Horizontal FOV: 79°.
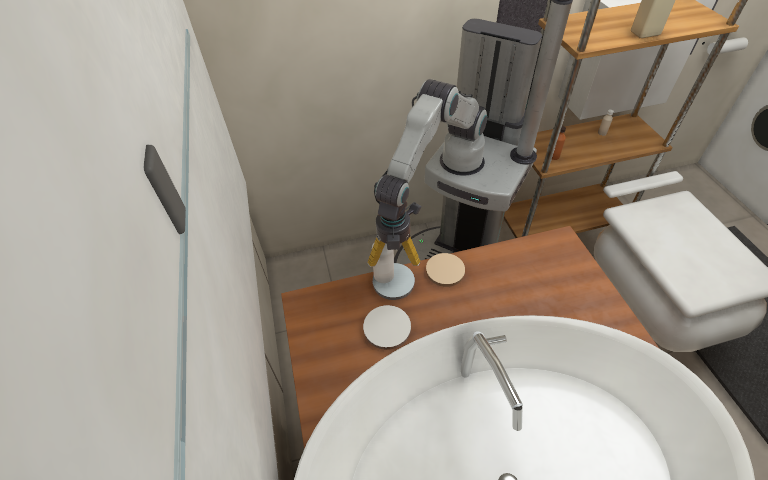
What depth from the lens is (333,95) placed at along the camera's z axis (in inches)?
75.79

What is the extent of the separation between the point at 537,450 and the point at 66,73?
3.586 feet

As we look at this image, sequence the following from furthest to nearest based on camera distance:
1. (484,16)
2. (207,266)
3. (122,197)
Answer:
(484,16) > (207,266) > (122,197)

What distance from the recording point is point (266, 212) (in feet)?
7.553

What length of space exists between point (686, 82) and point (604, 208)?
32.71 inches

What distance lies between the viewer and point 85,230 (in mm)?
408

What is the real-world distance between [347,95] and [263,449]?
143.6 cm

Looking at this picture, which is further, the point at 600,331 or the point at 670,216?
the point at 670,216

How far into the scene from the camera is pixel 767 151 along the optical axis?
2.500m

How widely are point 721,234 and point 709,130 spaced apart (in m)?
1.237

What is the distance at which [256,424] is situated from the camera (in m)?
0.935

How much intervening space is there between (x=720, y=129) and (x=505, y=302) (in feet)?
7.632

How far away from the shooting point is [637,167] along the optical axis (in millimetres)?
2823

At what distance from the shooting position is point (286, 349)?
2.185m

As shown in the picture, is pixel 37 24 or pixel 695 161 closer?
pixel 37 24

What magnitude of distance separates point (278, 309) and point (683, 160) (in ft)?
8.542

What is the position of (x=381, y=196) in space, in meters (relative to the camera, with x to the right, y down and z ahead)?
(-0.006, -0.101, 1.078)

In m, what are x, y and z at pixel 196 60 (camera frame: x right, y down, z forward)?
(-0.485, -0.465, 1.201)

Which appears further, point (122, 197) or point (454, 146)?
point (454, 146)

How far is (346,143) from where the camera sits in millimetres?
2122

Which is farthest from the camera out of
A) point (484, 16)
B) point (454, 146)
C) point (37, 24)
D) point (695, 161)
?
point (695, 161)

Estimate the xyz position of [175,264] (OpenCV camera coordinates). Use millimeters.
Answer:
(-288, 34, 642)

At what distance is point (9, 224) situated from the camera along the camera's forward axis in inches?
12.06
